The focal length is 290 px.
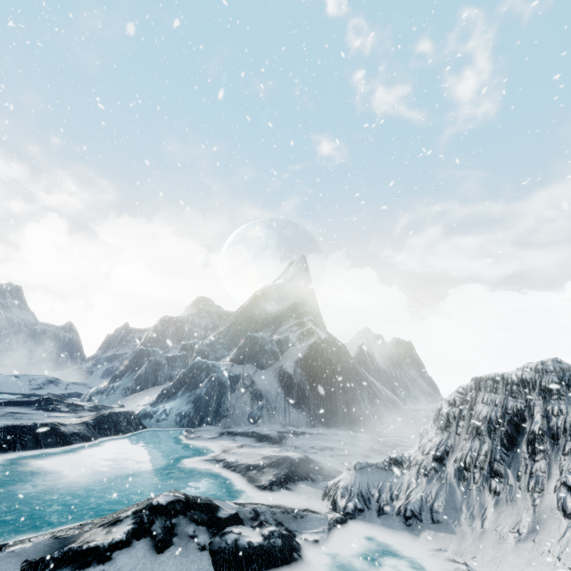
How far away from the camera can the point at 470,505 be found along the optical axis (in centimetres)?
829

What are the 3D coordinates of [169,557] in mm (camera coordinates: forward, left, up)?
(5512, 2248, -5245)

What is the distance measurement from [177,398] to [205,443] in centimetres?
974

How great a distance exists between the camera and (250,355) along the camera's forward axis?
117 ft

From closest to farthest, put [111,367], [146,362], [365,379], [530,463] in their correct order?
[530,463], [365,379], [146,362], [111,367]

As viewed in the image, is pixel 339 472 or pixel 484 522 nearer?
pixel 484 522

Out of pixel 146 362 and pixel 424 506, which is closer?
pixel 424 506

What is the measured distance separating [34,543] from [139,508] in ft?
6.04

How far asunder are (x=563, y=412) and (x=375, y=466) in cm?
623

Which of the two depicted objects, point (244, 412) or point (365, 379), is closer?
point (244, 412)

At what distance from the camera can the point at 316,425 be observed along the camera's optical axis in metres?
27.5

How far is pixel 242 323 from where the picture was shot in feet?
175

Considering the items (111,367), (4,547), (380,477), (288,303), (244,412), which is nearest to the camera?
(4,547)

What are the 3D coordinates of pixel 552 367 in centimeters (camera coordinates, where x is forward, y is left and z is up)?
(1009, -944, -288)

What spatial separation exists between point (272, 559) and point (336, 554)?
192 centimetres

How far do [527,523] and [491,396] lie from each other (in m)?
4.08

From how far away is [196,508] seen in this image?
6.89 meters

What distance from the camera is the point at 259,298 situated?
5806 cm

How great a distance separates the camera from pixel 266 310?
55438 millimetres

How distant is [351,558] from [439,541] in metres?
2.54

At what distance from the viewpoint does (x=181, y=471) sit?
40.7 ft

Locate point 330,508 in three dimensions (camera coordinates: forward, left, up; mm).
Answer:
(9156, -1445, -7139)

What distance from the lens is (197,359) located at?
1213 inches
